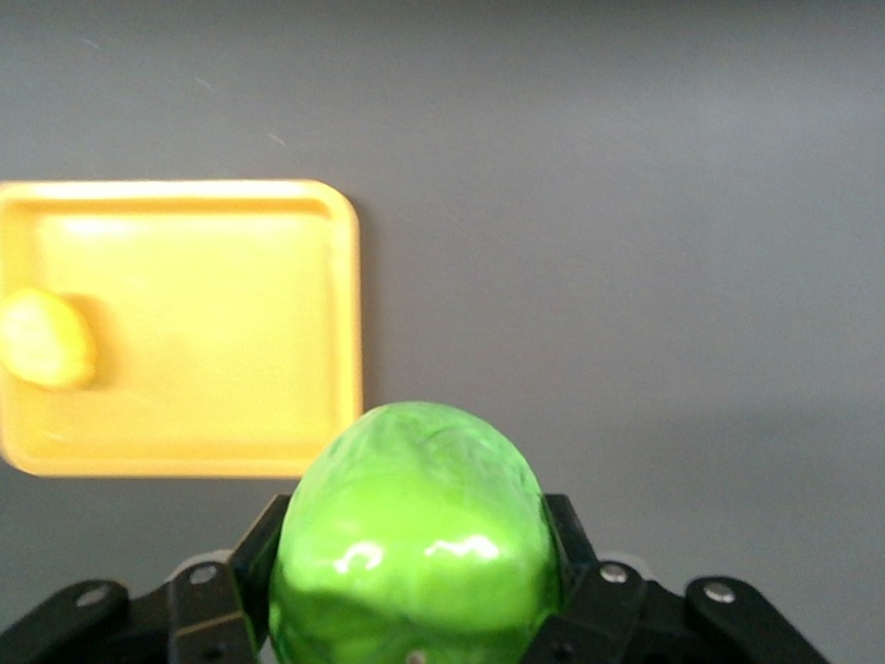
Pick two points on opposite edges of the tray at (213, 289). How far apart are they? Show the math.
Real size ≈ 26.9 cm
Edges: (181, 183), (181, 475)
Size in the image = 475 - 183 = 292 px
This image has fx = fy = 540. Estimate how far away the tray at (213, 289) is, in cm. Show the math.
Depth = focal length × real size / size in the image = 540 × 26.9 / 292 = 49.7 cm
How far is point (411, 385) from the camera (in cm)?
51.0
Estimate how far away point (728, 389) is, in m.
0.509
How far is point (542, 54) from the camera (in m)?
0.475
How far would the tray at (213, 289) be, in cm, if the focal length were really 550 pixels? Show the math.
Depth = focal length × real size / size in the image = 550 × 26.9 / 292 = 50.7 cm
